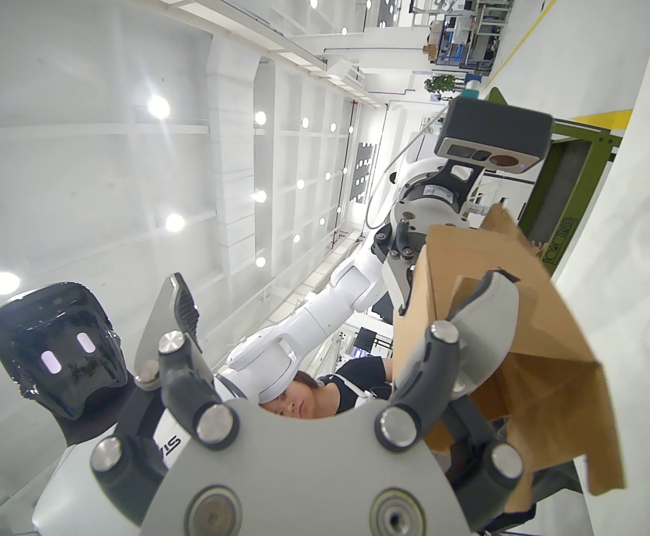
pixel [199, 221] camera range (m):
4.52
lens-to-pixel [445, 33] distance (m):
3.49
pixel [298, 427] camera depth (m):
0.06
pixel [461, 101] observed depth (m):
0.15
pixel [176, 182] vs pixel [255, 139] farther:
pixel [255, 139]
lens-to-pixel [209, 51] distance (m):
3.84
